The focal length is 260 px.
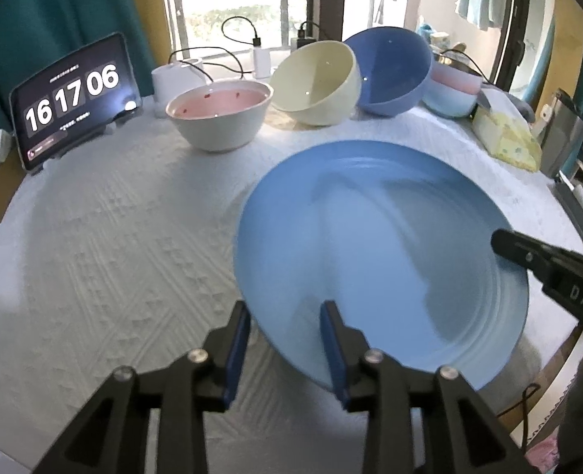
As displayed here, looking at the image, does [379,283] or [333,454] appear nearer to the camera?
[333,454]

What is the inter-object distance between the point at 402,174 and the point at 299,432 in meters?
0.207

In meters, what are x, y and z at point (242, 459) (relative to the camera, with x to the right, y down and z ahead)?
(-0.026, 0.123, 0.099)

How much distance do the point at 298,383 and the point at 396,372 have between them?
3.16 inches

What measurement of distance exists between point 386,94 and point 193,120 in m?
0.298

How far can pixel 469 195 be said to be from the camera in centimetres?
17.2

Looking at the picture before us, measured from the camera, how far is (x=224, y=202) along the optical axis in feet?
0.708

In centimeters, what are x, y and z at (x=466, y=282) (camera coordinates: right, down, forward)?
(12.4, 3.1, 14.7)

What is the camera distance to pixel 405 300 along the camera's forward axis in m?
0.145

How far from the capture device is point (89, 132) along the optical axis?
294 mm

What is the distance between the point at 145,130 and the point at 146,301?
0.280m

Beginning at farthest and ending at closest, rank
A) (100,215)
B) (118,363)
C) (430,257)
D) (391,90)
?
(391,90) > (100,215) > (430,257) > (118,363)

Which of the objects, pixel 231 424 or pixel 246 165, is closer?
pixel 231 424

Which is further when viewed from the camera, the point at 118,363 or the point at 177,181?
the point at 177,181

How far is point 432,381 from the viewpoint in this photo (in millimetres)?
66

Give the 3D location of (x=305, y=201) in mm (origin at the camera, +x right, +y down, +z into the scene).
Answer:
(10, -25, 177)

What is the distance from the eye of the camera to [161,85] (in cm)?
32.7

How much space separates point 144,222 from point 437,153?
0.346 metres

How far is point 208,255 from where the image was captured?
7.17 inches

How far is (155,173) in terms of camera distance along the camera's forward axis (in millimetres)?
243

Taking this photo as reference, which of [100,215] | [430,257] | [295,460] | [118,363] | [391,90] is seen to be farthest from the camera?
[391,90]

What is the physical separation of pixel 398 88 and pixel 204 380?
0.419 m

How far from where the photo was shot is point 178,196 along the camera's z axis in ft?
0.723
